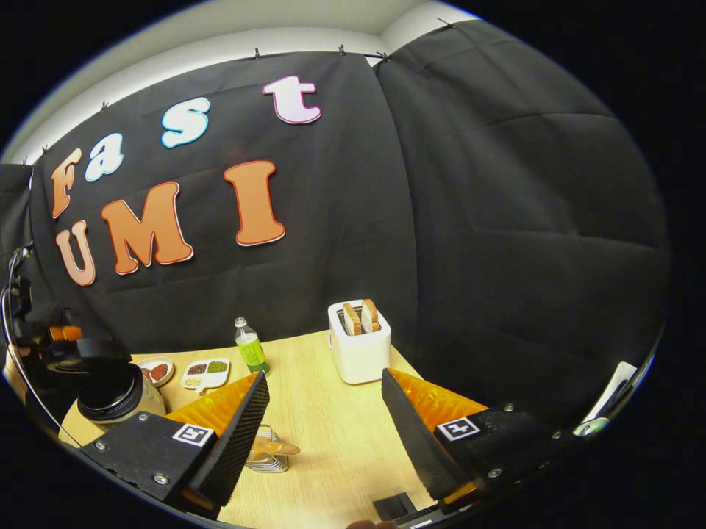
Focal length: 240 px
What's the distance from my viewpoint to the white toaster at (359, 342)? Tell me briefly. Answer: Maybe 47.0 centimeters.
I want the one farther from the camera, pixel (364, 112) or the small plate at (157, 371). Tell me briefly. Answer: Farther: pixel (364, 112)
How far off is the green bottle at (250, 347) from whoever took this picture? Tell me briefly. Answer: Approximately 53.7 centimeters.
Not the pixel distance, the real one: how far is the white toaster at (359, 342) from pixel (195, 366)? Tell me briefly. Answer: Around 57.1 centimeters.
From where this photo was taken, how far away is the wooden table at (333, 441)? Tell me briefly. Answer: 33.4 centimeters or so.
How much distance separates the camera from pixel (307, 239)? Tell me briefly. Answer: Roughly 77.8 centimeters from the viewpoint.
